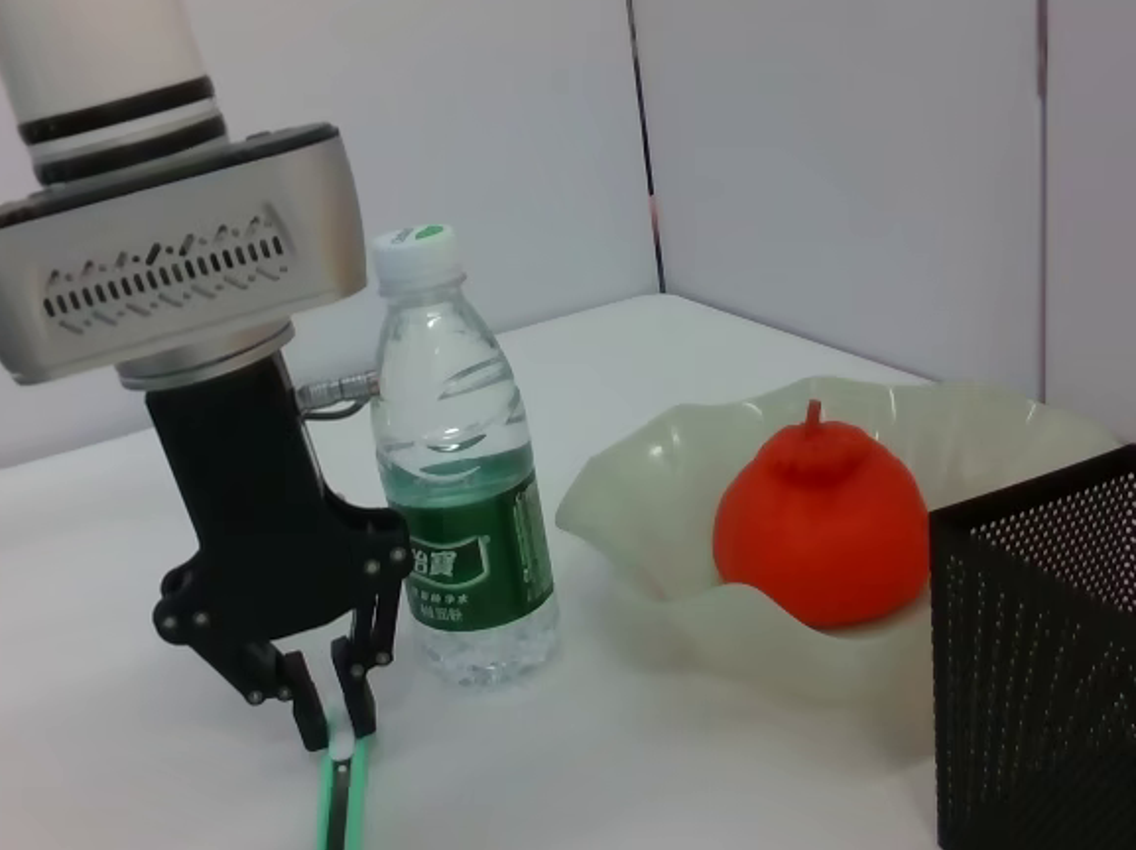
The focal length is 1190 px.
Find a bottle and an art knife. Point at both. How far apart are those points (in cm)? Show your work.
Bottle: pixel (457, 502), depth: about 44.1 cm
Art knife: pixel (339, 843), depth: about 39.9 cm
Difference in the image plane: about 11.7 cm
Depth difference = 44.1 - 39.9 = 4.2 cm
Total distance = sqrt(difference in the image plane^2 + depth difference^2) = sqrt(11.7^2 + 4.2^2) = 12.4 cm
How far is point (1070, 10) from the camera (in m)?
0.54
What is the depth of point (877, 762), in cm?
39.7
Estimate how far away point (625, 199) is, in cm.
94.8
